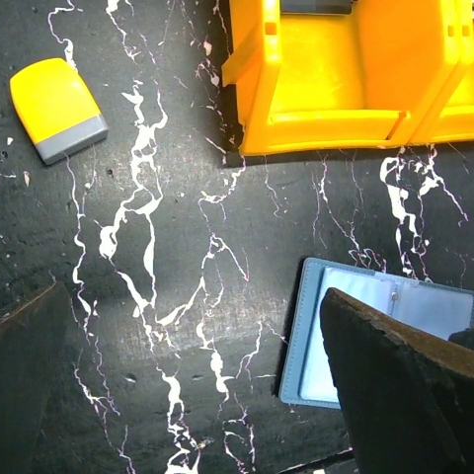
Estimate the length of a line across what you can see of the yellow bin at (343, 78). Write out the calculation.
Real span ≈ 14.4 cm
Edge pixels: (223, 77), (461, 77)
Span in pixels = 461 − 223 = 238 px
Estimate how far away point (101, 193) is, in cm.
27.3
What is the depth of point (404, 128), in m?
0.278
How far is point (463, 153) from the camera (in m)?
0.342
